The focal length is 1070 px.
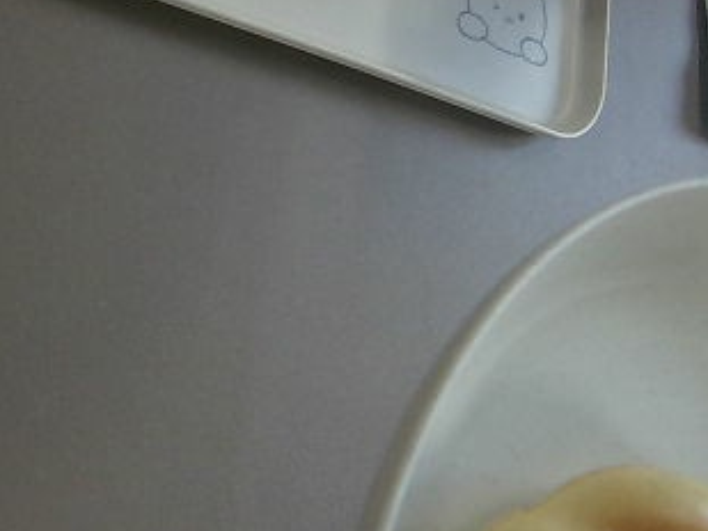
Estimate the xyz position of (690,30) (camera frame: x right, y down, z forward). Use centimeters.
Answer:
(18.1, -12.7, 58.8)

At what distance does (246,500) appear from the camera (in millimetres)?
382

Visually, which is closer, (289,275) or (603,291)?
(603,291)

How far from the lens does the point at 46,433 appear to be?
0.332 meters

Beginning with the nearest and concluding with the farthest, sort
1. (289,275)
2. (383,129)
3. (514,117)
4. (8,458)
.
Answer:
1. (8,458)
2. (289,275)
3. (383,129)
4. (514,117)

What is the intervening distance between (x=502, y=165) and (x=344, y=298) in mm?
111

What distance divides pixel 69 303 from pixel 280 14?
5.44 inches

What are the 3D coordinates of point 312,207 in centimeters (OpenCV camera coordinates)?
(-1.6, -2.2, 40.8)

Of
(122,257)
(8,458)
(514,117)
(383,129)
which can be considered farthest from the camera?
(514,117)

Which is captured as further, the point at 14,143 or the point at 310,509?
the point at 310,509

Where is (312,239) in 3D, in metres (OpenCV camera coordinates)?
(-0.016, -0.010, 0.408)

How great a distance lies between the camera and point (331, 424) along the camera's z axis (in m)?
0.409

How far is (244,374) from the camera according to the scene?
0.384 m

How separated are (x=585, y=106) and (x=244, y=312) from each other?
0.216 metres

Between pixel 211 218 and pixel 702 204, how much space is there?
0.651 ft

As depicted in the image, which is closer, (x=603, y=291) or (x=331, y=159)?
(x=603, y=291)

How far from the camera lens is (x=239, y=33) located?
0.389 m

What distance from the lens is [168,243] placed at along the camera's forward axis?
36.5cm

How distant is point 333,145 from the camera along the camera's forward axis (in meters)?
0.417

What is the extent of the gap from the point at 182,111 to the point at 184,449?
0.387 feet

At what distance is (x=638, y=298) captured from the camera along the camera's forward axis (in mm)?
230

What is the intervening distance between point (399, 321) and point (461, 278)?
0.041m

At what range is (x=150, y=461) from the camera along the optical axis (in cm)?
35.7
